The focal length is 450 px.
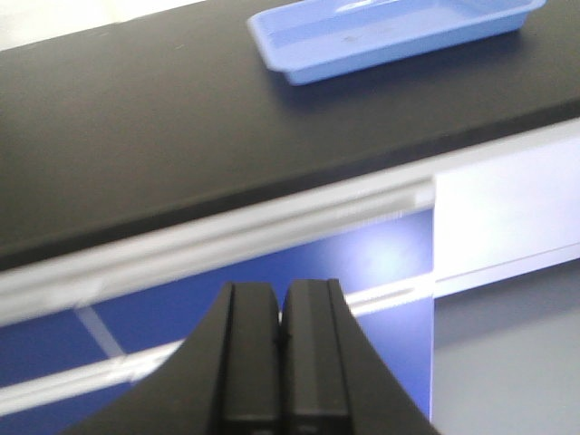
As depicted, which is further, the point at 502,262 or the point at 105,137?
the point at 502,262

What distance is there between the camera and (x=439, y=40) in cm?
49.8

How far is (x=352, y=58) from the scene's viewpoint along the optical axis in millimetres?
491

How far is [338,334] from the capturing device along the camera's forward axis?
0.093 metres

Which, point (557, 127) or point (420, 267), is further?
point (420, 267)

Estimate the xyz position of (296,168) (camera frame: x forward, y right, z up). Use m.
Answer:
(0.392, 0.013, 0.026)

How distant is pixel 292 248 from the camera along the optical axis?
454 mm

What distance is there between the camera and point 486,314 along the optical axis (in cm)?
127.3

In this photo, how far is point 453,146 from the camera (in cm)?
39.7

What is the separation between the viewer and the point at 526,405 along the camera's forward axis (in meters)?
1.067

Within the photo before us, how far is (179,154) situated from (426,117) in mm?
238

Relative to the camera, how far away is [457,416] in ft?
3.502

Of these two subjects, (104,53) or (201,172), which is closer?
(201,172)

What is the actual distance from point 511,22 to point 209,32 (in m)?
0.453

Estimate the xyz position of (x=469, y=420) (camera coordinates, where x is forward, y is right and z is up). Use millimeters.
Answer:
(1057, 439, -519)

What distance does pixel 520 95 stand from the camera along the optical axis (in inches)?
16.27

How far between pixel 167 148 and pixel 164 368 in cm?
40.0

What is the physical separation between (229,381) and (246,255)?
364 millimetres

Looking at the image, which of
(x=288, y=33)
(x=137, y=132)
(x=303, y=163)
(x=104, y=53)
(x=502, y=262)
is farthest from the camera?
(x=502, y=262)

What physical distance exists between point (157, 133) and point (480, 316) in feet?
3.666

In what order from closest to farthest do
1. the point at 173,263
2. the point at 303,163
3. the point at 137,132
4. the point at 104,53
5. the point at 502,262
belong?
the point at 303,163, the point at 173,263, the point at 137,132, the point at 104,53, the point at 502,262

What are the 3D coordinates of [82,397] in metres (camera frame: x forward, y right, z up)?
(0.539, -0.238, -0.238)

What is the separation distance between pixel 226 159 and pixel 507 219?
3.221ft
